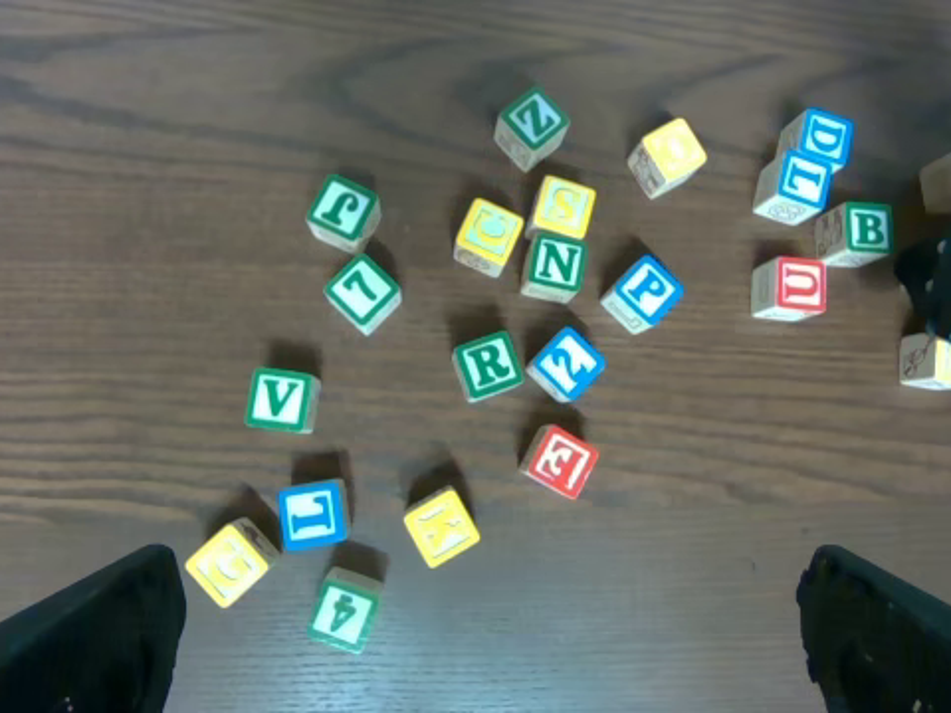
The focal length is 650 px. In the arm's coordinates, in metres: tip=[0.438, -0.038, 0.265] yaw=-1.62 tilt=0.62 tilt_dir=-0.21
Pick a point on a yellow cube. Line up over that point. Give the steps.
Yellow cube: pixel (438, 523)
Going straight down, the gripper lands at: (428, 495)
Error right in the image ≈ 0.006 m
Error up in the image ≈ -0.014 m
Image right, in the arm's axes = (cos(yaw), sin(yaw)) = (cos(-1.62), sin(-1.62)) = (-0.049, -0.999)
Image up, in the arm's axes = (-sin(yaw), cos(yaw)) = (0.999, -0.049)
Move = error right * image right + error up * image up = 0.006 * (-0.049, -0.999) + (-0.014) * (0.999, -0.049) = (-0.014, -0.005) m
Goal = tip + move = (0.438, -0.038) + (-0.014, -0.005) = (0.424, -0.043) m
Length of the move = sqrt((-0.014)^2 + (-0.005)^2) = 0.015 m
Already lined up (within 0.02 m)? 0.015 < 0.02, so yes
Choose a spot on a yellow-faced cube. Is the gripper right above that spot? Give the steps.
Yellow-faced cube: pixel (236, 555)
Going straight down, the gripper lands at: (428, 495)
Error right in the image ≈ -0.094 m
Error up in the image ≈ -0.031 m
Image right, in the arm's axes = (cos(yaw), sin(yaw)) = (cos(-1.62), sin(-1.62)) = (-0.049, -0.999)
Image up, in the arm's axes = (-sin(yaw), cos(yaw)) = (0.999, -0.049)
Move = error right * image right + error up * image up = -0.094 * (-0.049, -0.999) + (-0.031) * (0.999, -0.049) = (-0.026, 0.095) m
Goal = tip + move = (0.438, -0.038) + (-0.026, 0.095) = (0.412, 0.057) m
Length of the move = sqrt((-0.026)^2 + 0.095^2) = 0.098 m
Lined up (within 0.02 m)? 0.098 >= 0.02, so no
